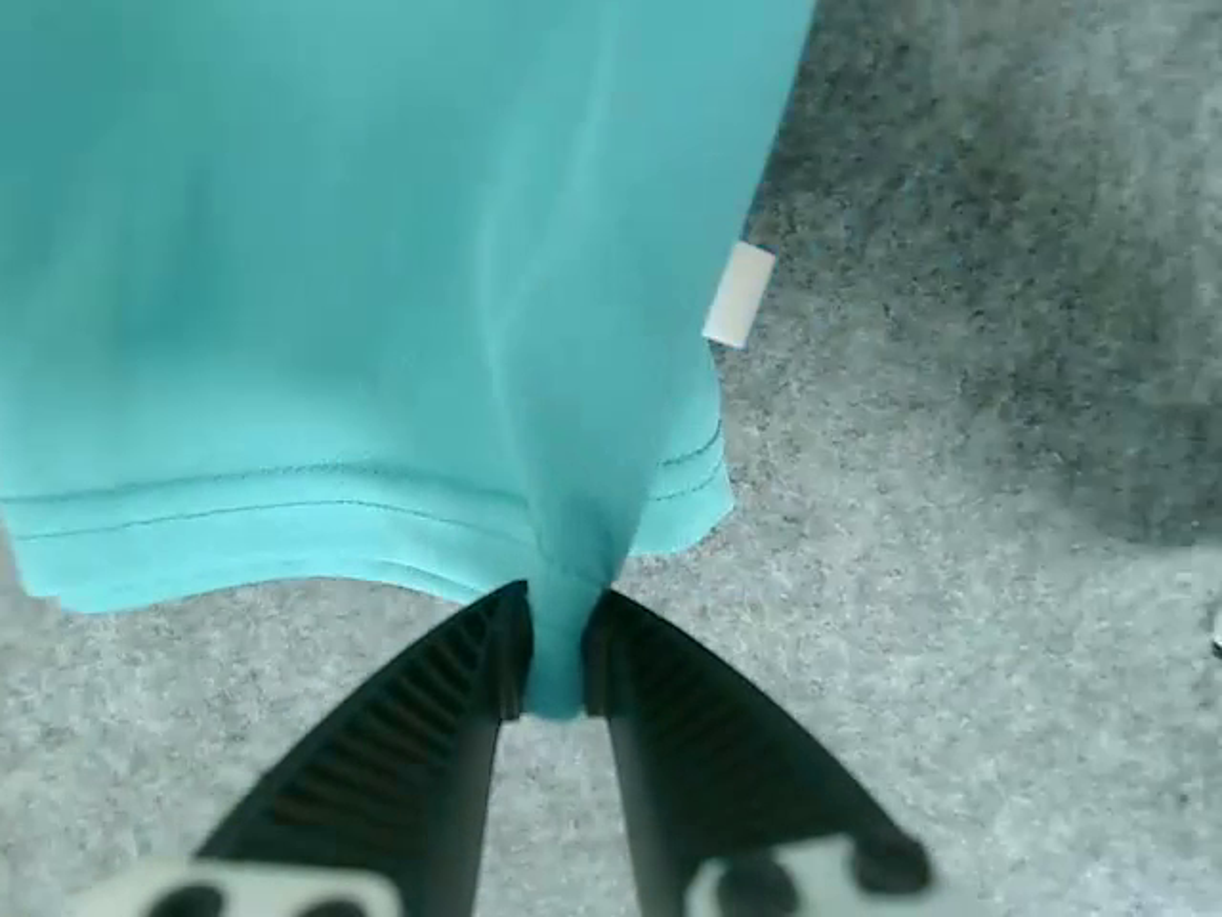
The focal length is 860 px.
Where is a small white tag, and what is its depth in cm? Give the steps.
Pixel: (739, 295)
Edges: (721, 342), (757, 248)
Apparent size = √((757 − 721)² + (342 − 248)²) = 101 px
Physical size ≈ 1.9 cm
Distance from the camera = focal length × physical size ÷ apparent size = 860 × 1.9 ÷ 101 = 16.2 cm
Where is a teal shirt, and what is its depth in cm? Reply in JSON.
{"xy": [346, 251], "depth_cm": 14.6}
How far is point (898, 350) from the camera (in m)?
0.178
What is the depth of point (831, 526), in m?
0.193
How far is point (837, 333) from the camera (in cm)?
17.6
